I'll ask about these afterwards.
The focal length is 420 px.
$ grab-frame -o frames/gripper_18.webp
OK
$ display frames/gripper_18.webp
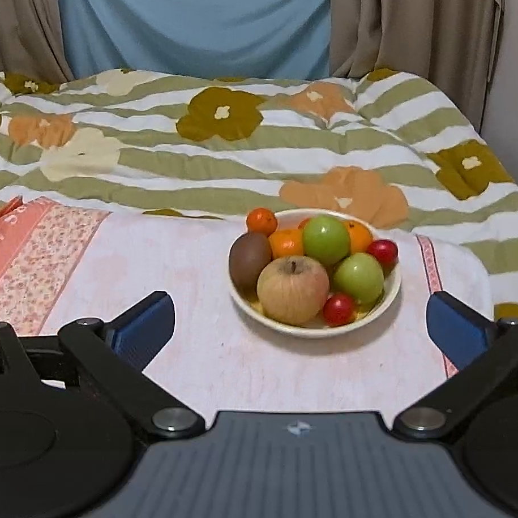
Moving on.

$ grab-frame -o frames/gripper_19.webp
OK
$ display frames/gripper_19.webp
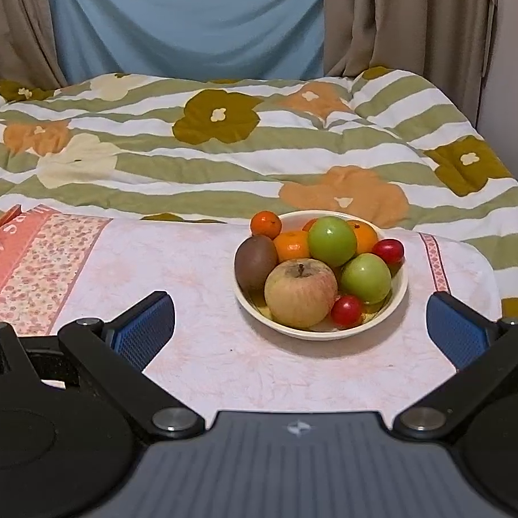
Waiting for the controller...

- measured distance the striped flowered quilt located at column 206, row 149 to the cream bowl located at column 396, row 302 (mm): 769
